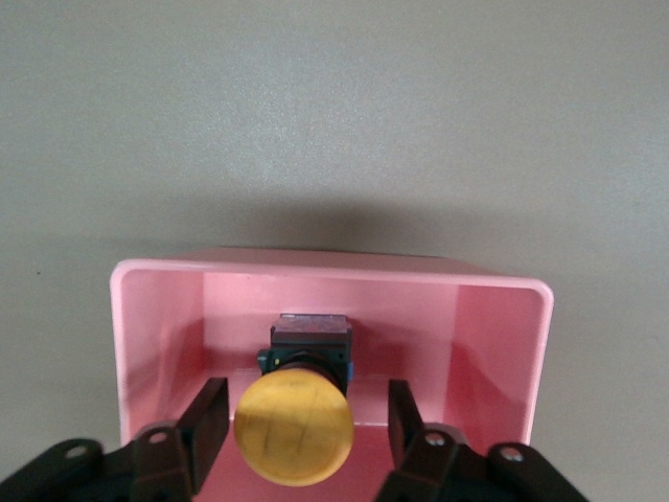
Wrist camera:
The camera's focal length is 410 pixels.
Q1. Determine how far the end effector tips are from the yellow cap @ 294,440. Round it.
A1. 0.04 m

